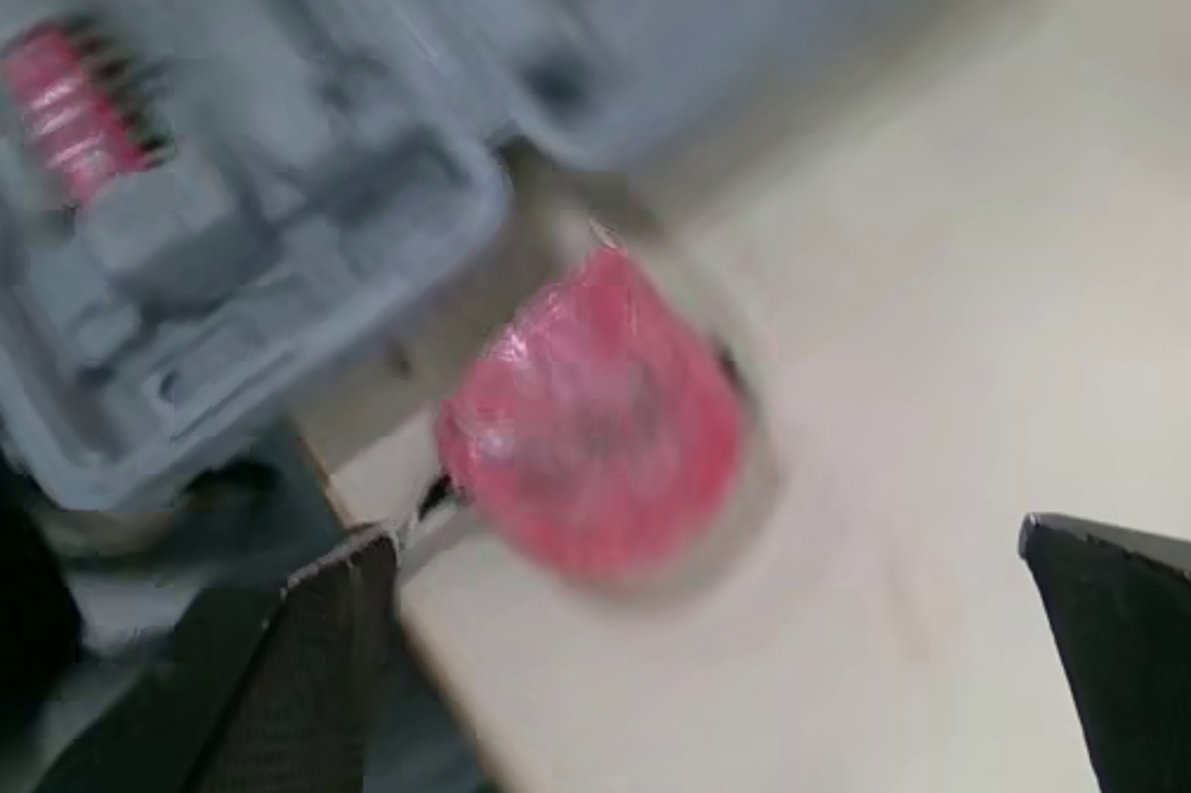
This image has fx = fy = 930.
How wide must the gripper open to fit around the tape measure?
=> 2.3 in
How far does the camera sit from the tape measure?
=> 7.4 in
